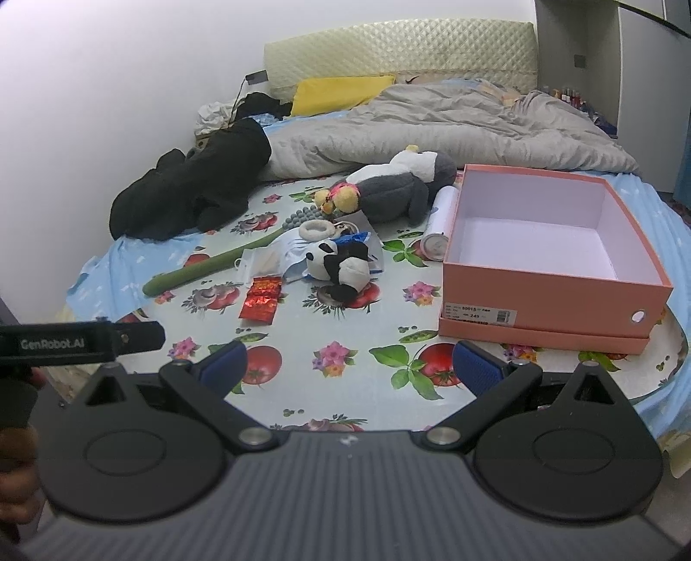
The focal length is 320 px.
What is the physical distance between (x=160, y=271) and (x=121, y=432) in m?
0.74

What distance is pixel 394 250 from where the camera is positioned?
59.3 cm

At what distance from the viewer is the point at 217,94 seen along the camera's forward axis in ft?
6.48

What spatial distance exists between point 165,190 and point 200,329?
488 mm

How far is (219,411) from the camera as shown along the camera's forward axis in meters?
0.06

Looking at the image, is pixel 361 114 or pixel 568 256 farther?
pixel 361 114

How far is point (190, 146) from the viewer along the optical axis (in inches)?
71.54

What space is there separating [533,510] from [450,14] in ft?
7.51

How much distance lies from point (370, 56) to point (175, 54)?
1267 mm

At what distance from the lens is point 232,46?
1808mm

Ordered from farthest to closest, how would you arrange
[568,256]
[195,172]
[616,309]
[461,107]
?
[461,107], [195,172], [568,256], [616,309]

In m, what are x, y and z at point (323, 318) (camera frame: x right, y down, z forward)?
(-0.041, 0.079, 0.478)

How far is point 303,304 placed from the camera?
513mm

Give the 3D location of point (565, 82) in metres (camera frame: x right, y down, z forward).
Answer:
(1.464, -1.250, 1.544)

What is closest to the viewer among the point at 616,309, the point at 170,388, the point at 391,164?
the point at 170,388

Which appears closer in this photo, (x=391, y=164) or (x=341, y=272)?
(x=341, y=272)

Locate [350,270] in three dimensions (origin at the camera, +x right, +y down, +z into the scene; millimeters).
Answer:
(-1, 6, 491)

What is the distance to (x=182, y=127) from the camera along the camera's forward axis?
5.566ft

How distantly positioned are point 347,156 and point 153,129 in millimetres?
1351

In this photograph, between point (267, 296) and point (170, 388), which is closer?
point (170, 388)

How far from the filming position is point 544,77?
157.2 cm

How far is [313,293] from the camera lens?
0.53 m

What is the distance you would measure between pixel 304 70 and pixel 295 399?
2.10 m
